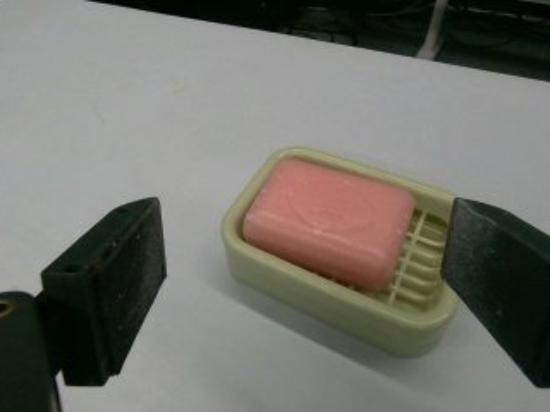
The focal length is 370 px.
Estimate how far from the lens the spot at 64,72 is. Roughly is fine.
Maybe 37 cm.
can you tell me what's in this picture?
a pink bar of soap sits in a pale green slatted dish on a white surface, with two dark gripper fingers on either side and some cables in the dark background.
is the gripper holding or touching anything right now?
nothing that i can clearly see
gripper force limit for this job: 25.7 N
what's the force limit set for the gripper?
the gripper force limit is 25.7 N.
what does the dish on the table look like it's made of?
it looks like it's made of plastic.
